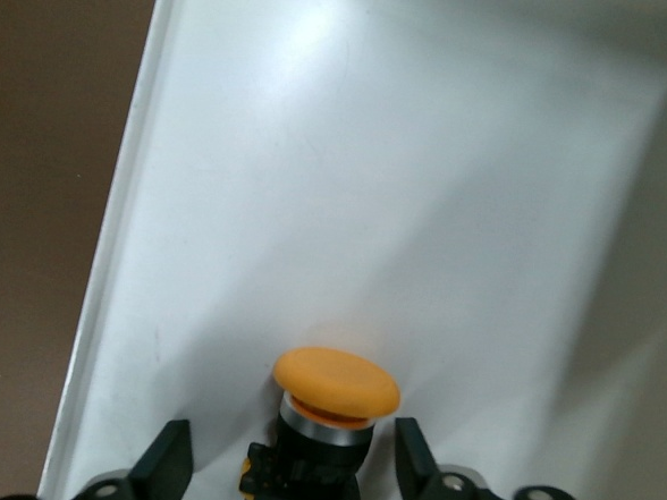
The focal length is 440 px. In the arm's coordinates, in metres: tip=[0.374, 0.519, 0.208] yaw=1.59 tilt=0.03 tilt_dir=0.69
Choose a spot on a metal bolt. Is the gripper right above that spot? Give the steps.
Metal bolt: at (537, 496)
Where the gripper would land: (292, 433)
Offset right in the picture ~ 0.059 m
Offset up in the picture ~ 0.016 m, after correcting for the viewing angle (in raw pixels, the point is below the landing spot)
Picture right, in the arm's axes = (cos(yaw), sin(yaw)) = (cos(1.59), sin(1.59)) = (-0.019, 1.000)
Picture up, in the arm's axes = (-sin(yaw), cos(yaw)) = (-1.000, -0.019)
Move = offset right * picture right + offset up * picture up = 0.059 * (-0.019, 1.000) + 0.016 * (-1.000, -0.019) = (-0.017, 0.059) m
Target = tip + move = (0.374, 0.519) + (-0.017, 0.059) = (0.357, 0.578) m
Length of the move = sqrt((-0.017)**2 + 0.059**2) = 0.061 m
Lined up (within 0.02 m)? 0.061 >= 0.02, so no
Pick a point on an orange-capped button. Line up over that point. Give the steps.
Orange-capped button: at (330, 380)
Where the gripper would land: (292, 433)
Offset right in the picture ~ 0.014 m
Offset up in the picture ~ 0.031 m
Picture right, in the arm's axes = (cos(yaw), sin(yaw)) = (cos(1.59), sin(1.59)) = (-0.019, 1.000)
Picture up, in the arm's axes = (-sin(yaw), cos(yaw)) = (-1.000, -0.019)
Move = offset right * picture right + offset up * picture up = 0.014 * (-0.019, 1.000) + 0.031 * (-1.000, -0.019) = (-0.031, 0.013) m
Target = tip + move = (0.374, 0.519) + (-0.031, 0.013) = (0.343, 0.532) m
Length of the move = sqrt((-0.031)**2 + 0.013**2) = 0.034 m
Lined up to begin with (within 0.02 m)? 0.034 >= 0.02, so no
